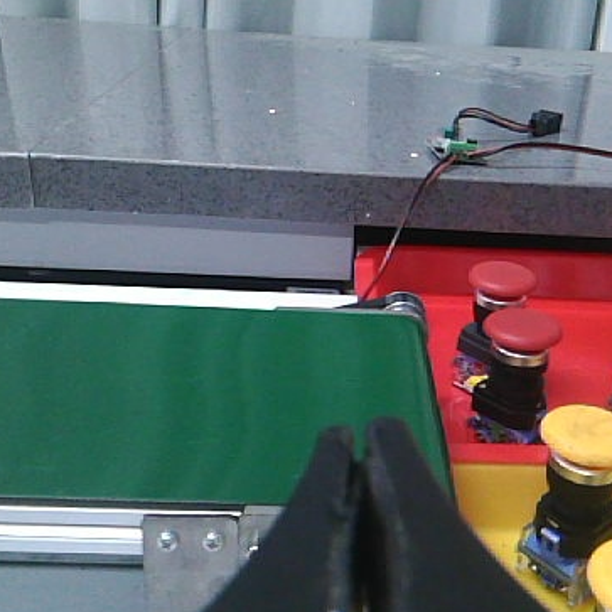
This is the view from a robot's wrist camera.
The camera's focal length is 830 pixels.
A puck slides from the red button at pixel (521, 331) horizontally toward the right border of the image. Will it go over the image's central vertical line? no
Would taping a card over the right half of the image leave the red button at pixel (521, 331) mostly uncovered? no
